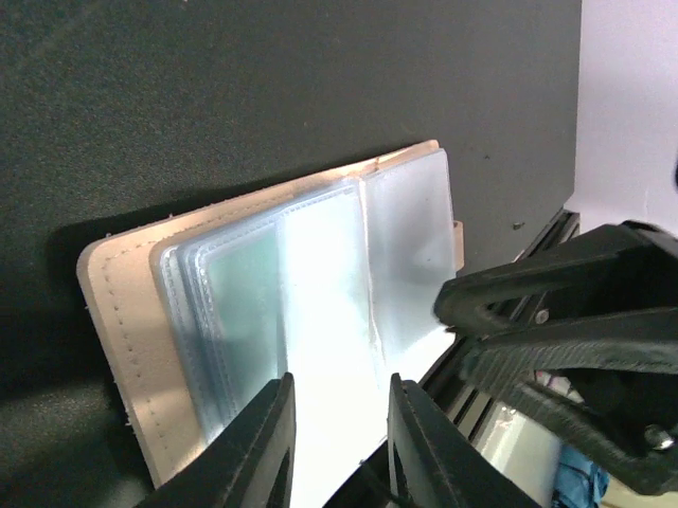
Question: In this picture, how far from the camera is point x=504, y=373 in inches? Digits only.
Answer: 4.8

Question: What's farther from the viewpoint: point x=334, y=407 or point x=105, y=274?
Answer: point x=334, y=407

Question: Compute the depth of point x=342, y=72 in camera coordinates. Give it in inches. Digits only.
Answer: 5.3

Question: From where this photo was taken, how far away is point x=82, y=377 in inches? Digits only.
Answer: 3.0

Question: Compared with point x=47, y=431, is point x=552, y=285 closer to the camera? (yes/no)
Answer: No

Question: How far from point x=334, y=407 is point x=47, y=431 in inches? Digits only.
Answer: 3.0

Question: What's the 3D distance point x=342, y=72 to point x=552, y=285 in inches? Digits only.
Answer: 4.0

